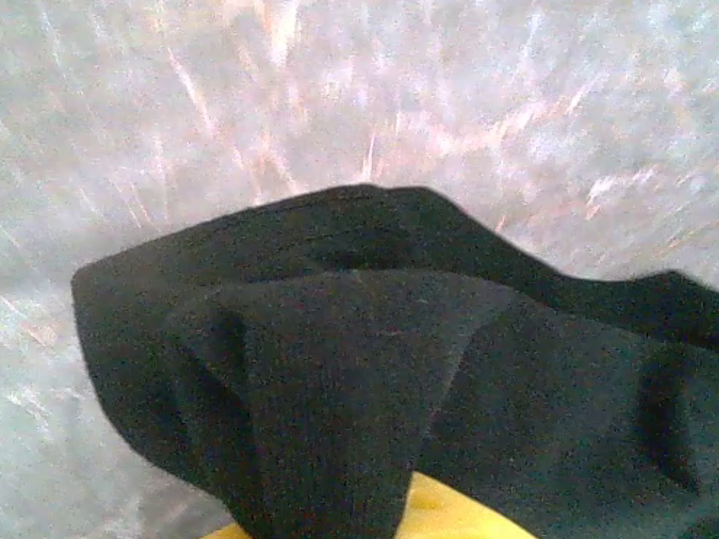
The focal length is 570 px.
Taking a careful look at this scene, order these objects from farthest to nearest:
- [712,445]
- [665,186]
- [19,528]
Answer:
[665,186]
[712,445]
[19,528]

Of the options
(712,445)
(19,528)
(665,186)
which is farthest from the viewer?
(665,186)

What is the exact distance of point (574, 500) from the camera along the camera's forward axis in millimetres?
190

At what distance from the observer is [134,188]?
194 millimetres

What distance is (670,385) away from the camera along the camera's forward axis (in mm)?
215

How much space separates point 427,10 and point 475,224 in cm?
8.6

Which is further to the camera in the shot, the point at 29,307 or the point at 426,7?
the point at 426,7

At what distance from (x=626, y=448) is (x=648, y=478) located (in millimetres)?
14

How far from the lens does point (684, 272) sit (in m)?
0.240

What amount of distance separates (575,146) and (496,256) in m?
0.059

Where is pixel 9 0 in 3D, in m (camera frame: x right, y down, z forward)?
(-0.118, -0.090, 0.192)

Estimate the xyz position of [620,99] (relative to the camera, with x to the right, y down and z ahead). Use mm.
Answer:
(109, -70, 243)

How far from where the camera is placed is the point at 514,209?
8.88 inches

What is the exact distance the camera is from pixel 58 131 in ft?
0.625

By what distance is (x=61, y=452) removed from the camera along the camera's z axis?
0.585ft

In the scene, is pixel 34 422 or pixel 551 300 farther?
pixel 551 300

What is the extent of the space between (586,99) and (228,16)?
14.5 cm

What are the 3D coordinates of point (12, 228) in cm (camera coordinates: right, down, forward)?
(-11.4, -1.3, 18.3)

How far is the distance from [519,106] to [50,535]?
8.97 inches

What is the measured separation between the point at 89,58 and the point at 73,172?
4.0cm

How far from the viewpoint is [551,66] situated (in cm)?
23.7

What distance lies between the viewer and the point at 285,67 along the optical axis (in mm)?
211

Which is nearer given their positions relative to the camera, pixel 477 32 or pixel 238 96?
pixel 238 96
